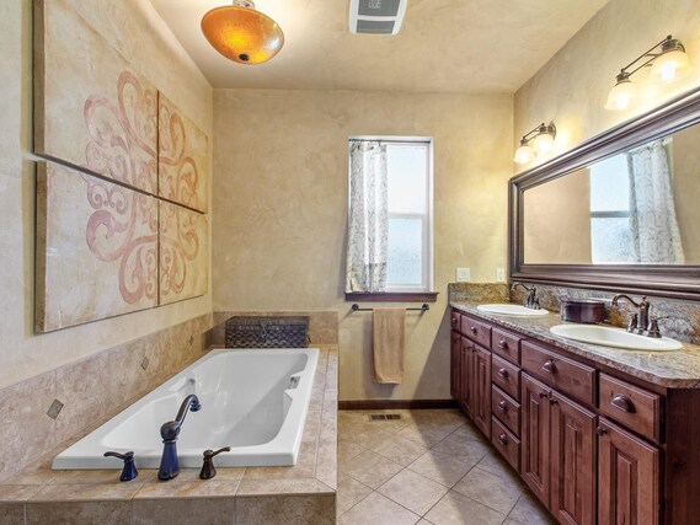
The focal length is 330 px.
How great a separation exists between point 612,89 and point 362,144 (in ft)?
5.34

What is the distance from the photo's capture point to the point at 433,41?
2126 millimetres

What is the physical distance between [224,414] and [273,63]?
7.77ft

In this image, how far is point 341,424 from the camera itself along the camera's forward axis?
2.51 metres

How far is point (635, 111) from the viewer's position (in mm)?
1655

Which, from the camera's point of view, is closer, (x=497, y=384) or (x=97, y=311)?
(x=97, y=311)

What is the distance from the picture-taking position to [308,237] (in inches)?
108

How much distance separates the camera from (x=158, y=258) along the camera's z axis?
1.85m

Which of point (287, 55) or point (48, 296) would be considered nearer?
point (48, 296)

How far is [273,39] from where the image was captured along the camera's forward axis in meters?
1.65

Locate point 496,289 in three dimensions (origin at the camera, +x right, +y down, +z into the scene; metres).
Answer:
(1.22, 0.23, 2.78)

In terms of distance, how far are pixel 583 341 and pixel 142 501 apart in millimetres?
1659

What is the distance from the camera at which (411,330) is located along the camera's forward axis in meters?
2.78

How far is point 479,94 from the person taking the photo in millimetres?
2789

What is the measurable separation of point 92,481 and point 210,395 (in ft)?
3.48

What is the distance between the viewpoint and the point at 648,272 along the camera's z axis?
1572 millimetres

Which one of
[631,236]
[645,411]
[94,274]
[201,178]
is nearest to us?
[645,411]

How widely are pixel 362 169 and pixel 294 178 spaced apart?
22.0 inches

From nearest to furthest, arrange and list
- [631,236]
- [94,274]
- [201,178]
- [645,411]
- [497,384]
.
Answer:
[645,411] < [94,274] < [631,236] < [497,384] < [201,178]

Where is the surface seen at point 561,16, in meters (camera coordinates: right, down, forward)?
(1.22, -1.42, 1.93)

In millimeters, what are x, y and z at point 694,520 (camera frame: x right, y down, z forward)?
(1040, 780, 1005)

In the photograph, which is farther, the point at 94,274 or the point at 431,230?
the point at 431,230

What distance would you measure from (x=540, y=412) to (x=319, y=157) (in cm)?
227
